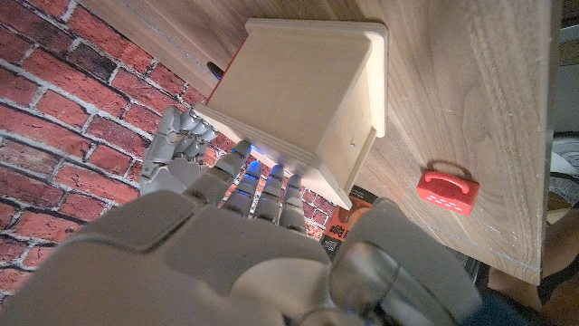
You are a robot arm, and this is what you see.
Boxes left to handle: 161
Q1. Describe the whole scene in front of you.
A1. Grey robotic hands are reaching toward a pale wooden box-like object on a wood-grain table. A small red object with a handle-like loop lies on the table to the right. A red brick-patterned surface fills the left side of the view.

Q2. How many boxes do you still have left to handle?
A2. 161 boxes

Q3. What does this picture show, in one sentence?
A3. Grey robotic hands are at a light wooden box-shaped object on a wood-grain table, with a small red item nearby.

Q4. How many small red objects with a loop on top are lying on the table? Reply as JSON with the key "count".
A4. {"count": 1}

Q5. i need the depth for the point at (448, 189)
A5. approx. 10.8 in

